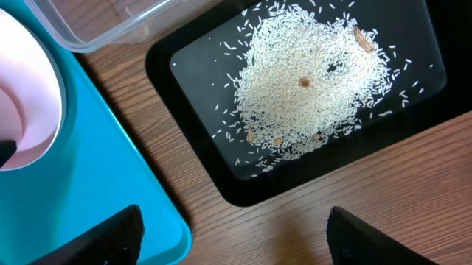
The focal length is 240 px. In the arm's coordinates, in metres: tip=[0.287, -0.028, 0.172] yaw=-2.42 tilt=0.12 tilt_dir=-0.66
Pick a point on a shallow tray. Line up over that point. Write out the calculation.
Shallow tray: pixel (190, 48)
Going straight down, the gripper lands at: (238, 114)
Offset right in the picture ≈ -0.051 m
Offset up in the picture ≈ 0.069 m
Picture right, in the arm's axes = (cos(yaw), sin(yaw)) = (cos(-2.42), sin(-2.42)) = (-0.751, -0.661)
Picture up, in the arm's axes = (-sin(yaw), cos(yaw)) = (0.661, -0.751)
Move = offset right × picture right + offset up × picture up = -0.051 × (-0.751, -0.661) + 0.069 × (0.661, -0.751) = (0.084, -0.018) m
Goal = tip + move = (0.287, -0.028) + (0.084, -0.018) = (0.371, -0.046) m
Distance to move = √(0.084² + (-0.018)²) = 0.086 m
Lined up already (within 0.02 m)? 0.086 ≥ 0.02, so no
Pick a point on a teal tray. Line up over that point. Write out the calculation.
Teal tray: pixel (92, 177)
Going straight down, the gripper lands at: (238, 114)
Offset right in the picture ≈ -0.182 m
Offset up in the picture ≈ -0.085 m
Picture right, in the arm's axes = (cos(yaw), sin(yaw)) = (cos(-2.42), sin(-2.42)) = (-0.751, -0.661)
Picture up, in the arm's axes = (-sin(yaw), cos(yaw)) = (0.661, -0.751)
Move = offset right × picture right + offset up × picture up = -0.182 × (-0.751, -0.661) + (-0.085) × (0.661, -0.751) = (0.080, 0.184) m
Goal = tip + move = (0.287, -0.028) + (0.080, 0.184) = (0.367, 0.156) m
Distance to move = √(0.080² + 0.184²) = 0.201 m
Lined up already (within 0.02 m)? 0.201 ≥ 0.02, so no
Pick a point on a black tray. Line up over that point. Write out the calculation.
Black tray: pixel (446, 104)
Going straight down, the gripper lands at: (238, 114)
Offset right in the picture ≈ 0.217 m
Offset up in the picture ≈ 0.015 m
Picture right, in the arm's axes = (cos(yaw), sin(yaw)) = (cos(-2.42), sin(-2.42)) = (-0.751, -0.661)
Picture up, in the arm's axes = (-sin(yaw), cos(yaw)) = (0.661, -0.751)
Move = offset right × picture right + offset up × picture up = 0.217 × (-0.751, -0.661) + 0.015 × (0.661, -0.751) = (-0.153, -0.155) m
Goal = tip + move = (0.287, -0.028) + (-0.153, -0.155) = (0.134, -0.183) m
Distance to move = √((-0.153)² + (-0.155)²) = 0.218 m
Lined up already (within 0.02 m)? 0.218 ≥ 0.02, so no
